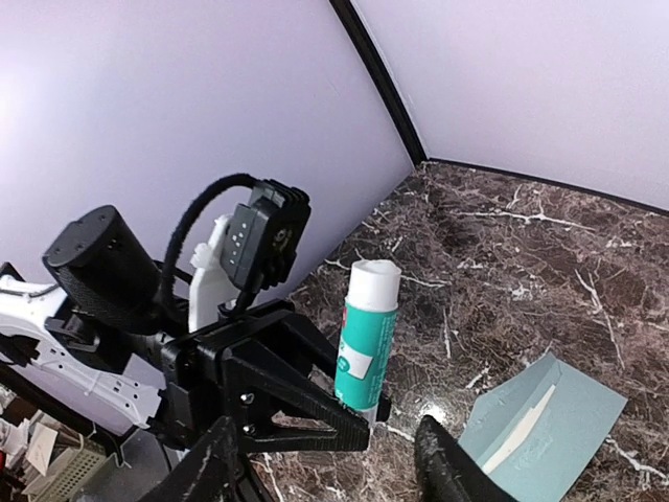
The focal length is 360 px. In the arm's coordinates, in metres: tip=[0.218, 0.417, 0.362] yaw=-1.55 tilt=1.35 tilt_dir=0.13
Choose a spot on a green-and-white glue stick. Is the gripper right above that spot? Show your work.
Green-and-white glue stick: at (370, 311)
Where the gripper would land: below the picture
Gap right in the picture ≈ 0.011 m
Gap up in the picture ≈ 0.057 m
Picture right, in the arm's axes = (cos(yaw), sin(yaw)) = (cos(-1.55), sin(-1.55)) = (0.021, -1.000)
Picture up, in the arm's axes = (-sin(yaw), cos(yaw)) = (1.000, 0.021)
Move = gap right * picture right + gap up * picture up = 0.011 * (0.021, -1.000) + 0.057 * (1.000, 0.021) = (0.057, -0.010) m
Goal = tip + move = (0.218, 0.417) + (0.057, -0.010) = (0.275, 0.407) m
Distance to move = sqrt(0.057^2 + (-0.010)^2) = 0.058 m
Lined up (within 0.02 m)? 0.058 >= 0.02, so no
